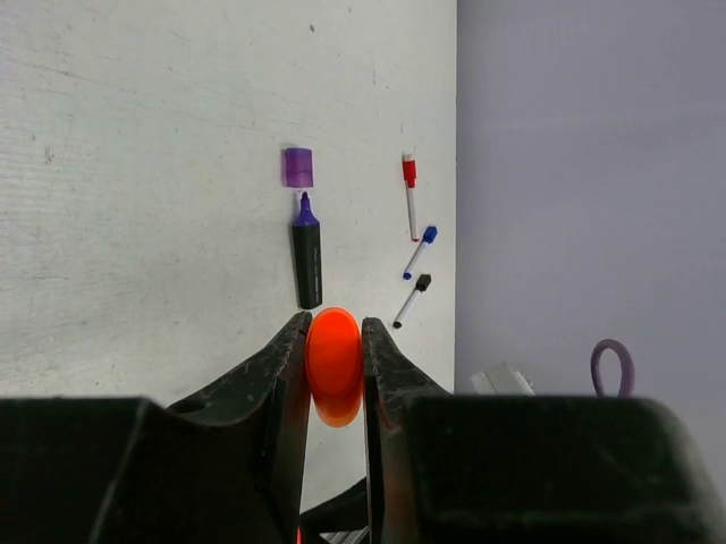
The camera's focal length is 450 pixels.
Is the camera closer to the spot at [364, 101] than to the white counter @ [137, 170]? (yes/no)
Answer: no
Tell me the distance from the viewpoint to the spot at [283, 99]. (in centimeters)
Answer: 35.3
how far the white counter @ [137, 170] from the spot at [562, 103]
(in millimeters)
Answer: 639
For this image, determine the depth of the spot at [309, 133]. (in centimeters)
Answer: 38.5
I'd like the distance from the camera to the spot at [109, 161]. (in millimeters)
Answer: 237
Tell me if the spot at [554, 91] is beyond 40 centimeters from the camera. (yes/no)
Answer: yes
